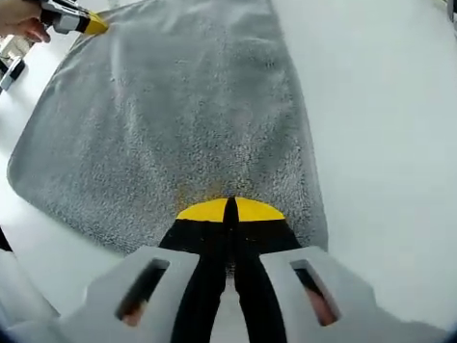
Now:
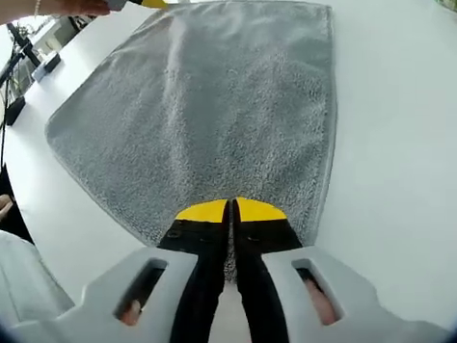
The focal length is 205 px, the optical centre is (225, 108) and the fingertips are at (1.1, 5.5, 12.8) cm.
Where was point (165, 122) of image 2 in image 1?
[126, 131]
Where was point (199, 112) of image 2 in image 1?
[158, 111]
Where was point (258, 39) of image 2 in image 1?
[200, 24]
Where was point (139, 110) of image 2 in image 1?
[95, 126]
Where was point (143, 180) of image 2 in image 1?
[122, 200]
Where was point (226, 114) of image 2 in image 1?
[187, 106]
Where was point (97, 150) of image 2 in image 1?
[65, 182]
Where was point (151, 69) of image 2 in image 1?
[97, 81]
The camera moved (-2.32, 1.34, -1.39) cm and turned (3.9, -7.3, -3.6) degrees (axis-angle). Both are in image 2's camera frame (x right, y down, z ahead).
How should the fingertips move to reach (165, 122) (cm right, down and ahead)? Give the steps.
Match in image 1: (126, 131)
Lens distortion: too large to triangulate
Estimated depth ≈ 18.9 cm
Right of the camera ≈ -5.7 cm
Down from the camera ≈ 1.4 cm
Offset = (right, down, depth) - fingertips = (-5.7, 1.4, 18.9) - (1.1, 5.5, 12.8) = (-6.8, -4.1, 6.1) cm
Between the fingers? no
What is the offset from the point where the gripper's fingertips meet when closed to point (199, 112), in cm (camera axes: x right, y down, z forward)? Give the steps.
Match in image 1: (158, 111)
Lens distortion: too large to triangulate
Estimated depth ≈ 18.8 cm
Right of the camera = (x - centre x) · depth / focal length = (199 - 225) · 18.8 / 205 = -2.4 cm
Down from the camera = (y - centre y) · depth / focal length = (112 - 108) · 18.8 / 205 = 0.4 cm
Offset = (right, down, depth) - fingertips = (-2.4, 0.4, 18.8) - (1.1, 5.5, 12.8) = (-3.5, -5.1, 6.0) cm
Between the fingers? no
